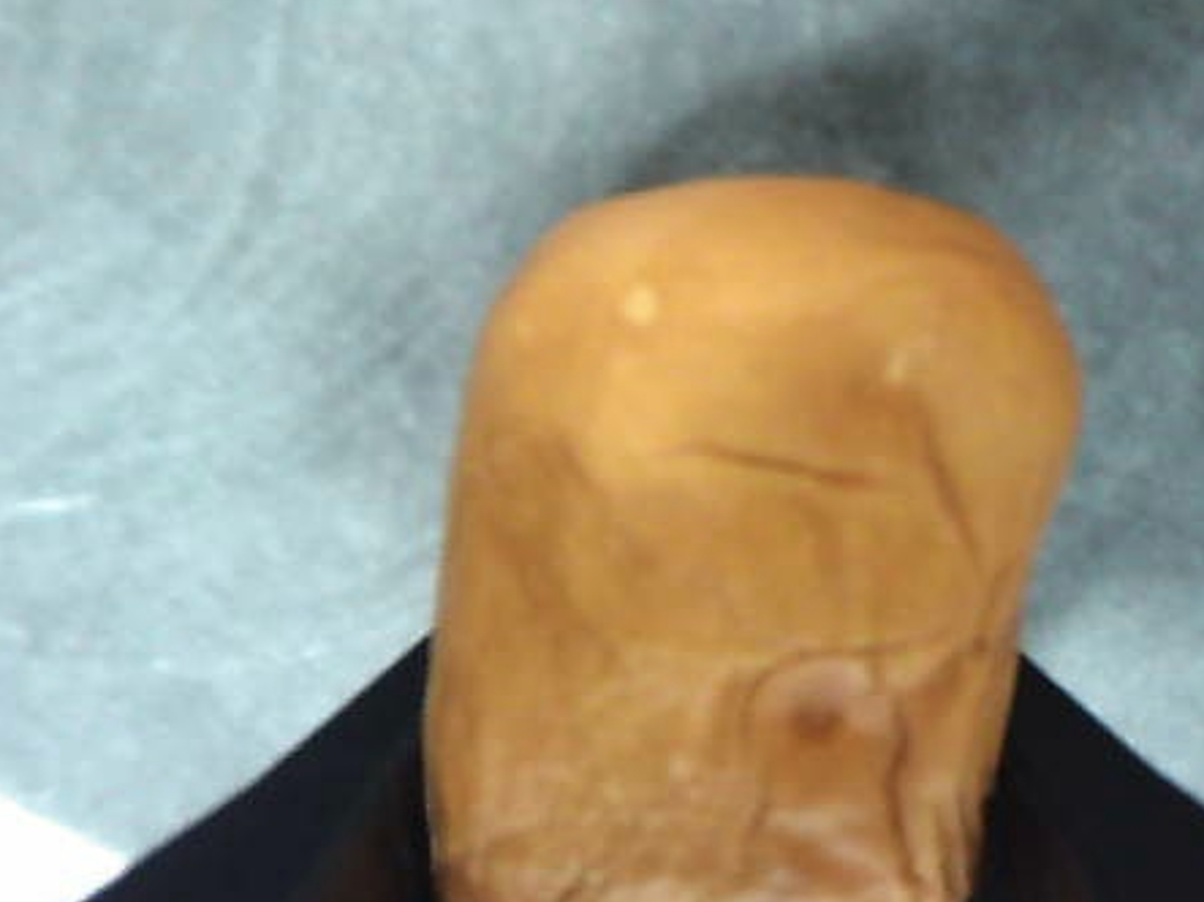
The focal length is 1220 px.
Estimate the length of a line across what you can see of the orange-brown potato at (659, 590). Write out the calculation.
Physical size ≈ 4.1 cm
Endpoints: (441, 566), (1019, 632)
Size in pixels = √((1019 - 441)² + (632 - 566)²) = 582 px
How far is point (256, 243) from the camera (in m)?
0.123
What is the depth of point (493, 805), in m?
0.084
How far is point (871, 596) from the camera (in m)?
0.078
